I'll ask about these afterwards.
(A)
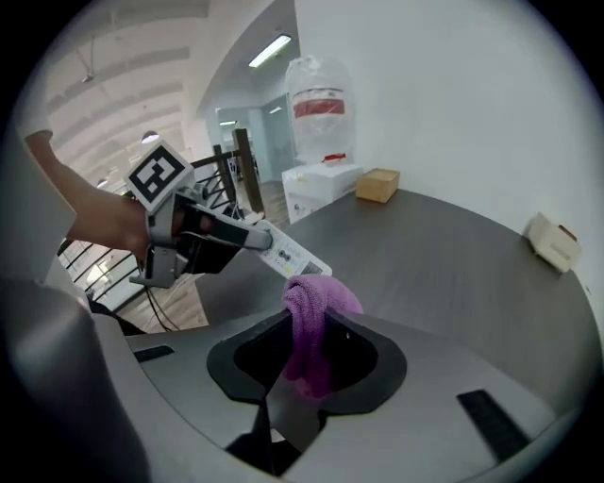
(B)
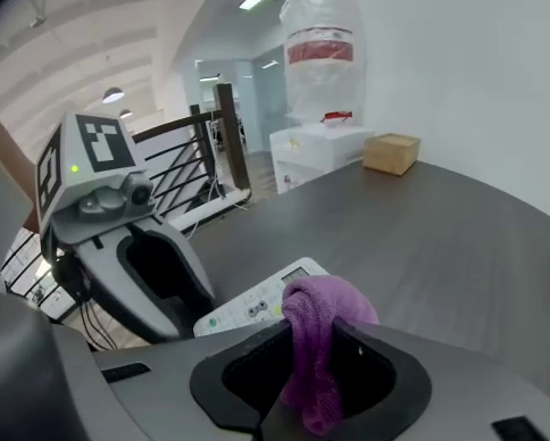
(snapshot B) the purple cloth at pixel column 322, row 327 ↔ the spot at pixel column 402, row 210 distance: 264 millimetres
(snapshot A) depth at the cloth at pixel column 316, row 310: 97 millimetres
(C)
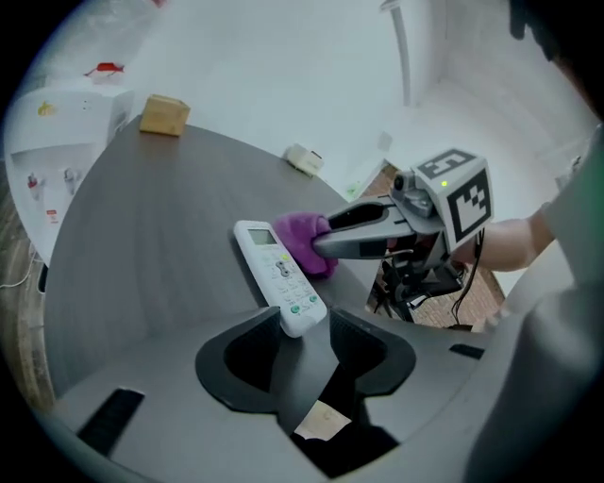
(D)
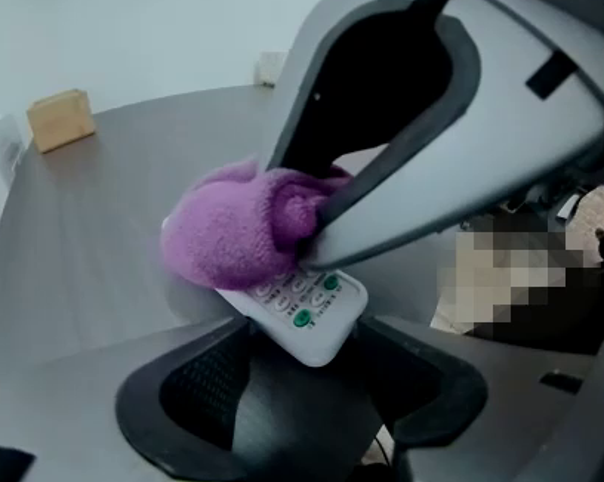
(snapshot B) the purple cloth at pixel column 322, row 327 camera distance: 90 millimetres
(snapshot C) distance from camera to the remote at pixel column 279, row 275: 125 millimetres
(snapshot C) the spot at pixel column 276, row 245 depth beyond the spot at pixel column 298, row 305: 38 millimetres
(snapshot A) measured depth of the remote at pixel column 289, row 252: 183 millimetres
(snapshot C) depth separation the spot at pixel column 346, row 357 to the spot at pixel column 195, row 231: 53 millimetres
